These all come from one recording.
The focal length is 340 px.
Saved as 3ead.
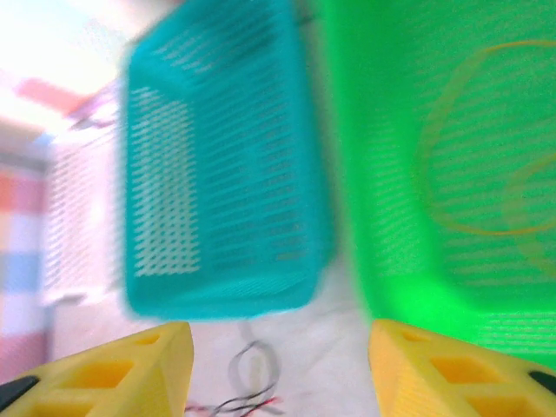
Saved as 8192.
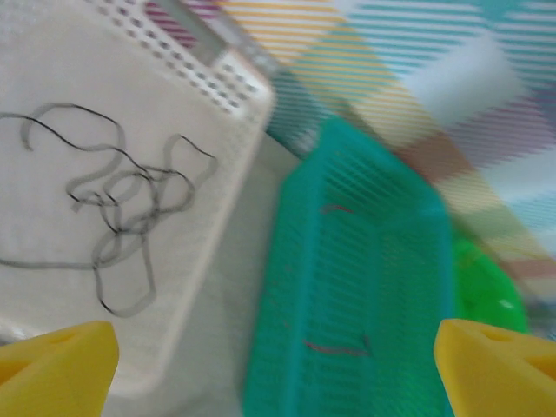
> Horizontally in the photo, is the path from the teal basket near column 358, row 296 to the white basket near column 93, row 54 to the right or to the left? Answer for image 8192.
Left.
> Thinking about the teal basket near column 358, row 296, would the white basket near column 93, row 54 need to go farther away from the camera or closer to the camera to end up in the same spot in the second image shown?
Farther.
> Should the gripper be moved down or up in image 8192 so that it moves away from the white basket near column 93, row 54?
Down.
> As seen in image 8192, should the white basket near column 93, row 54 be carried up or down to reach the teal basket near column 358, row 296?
Down.
